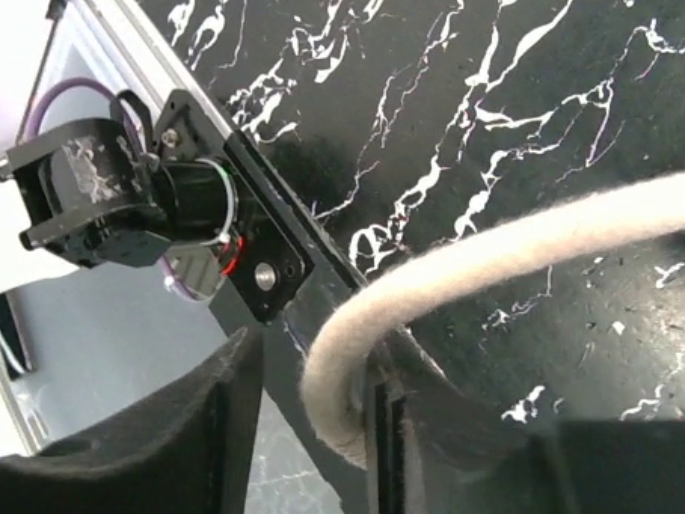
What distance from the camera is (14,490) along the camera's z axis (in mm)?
43

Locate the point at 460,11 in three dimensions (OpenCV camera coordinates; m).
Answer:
(0.064, -0.133, 0.322)

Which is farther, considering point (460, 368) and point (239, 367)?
point (460, 368)

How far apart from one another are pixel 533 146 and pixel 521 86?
0.104 feet

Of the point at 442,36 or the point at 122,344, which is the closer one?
the point at 442,36

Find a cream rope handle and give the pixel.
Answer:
[586, 226]

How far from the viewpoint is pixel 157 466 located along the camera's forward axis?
0.07 metres

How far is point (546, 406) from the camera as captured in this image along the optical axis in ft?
1.03

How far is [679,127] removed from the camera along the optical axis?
261mm

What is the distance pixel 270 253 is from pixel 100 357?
303 millimetres

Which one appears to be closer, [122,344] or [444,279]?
[444,279]

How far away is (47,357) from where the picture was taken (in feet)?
2.33

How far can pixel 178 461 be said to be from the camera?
3.35 inches

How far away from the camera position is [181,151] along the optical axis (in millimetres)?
473

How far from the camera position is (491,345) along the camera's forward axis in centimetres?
33.0

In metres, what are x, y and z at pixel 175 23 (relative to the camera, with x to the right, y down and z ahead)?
(-0.134, -0.188, 0.479)

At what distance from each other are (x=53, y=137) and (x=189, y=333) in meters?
0.22

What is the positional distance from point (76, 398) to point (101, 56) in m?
0.38
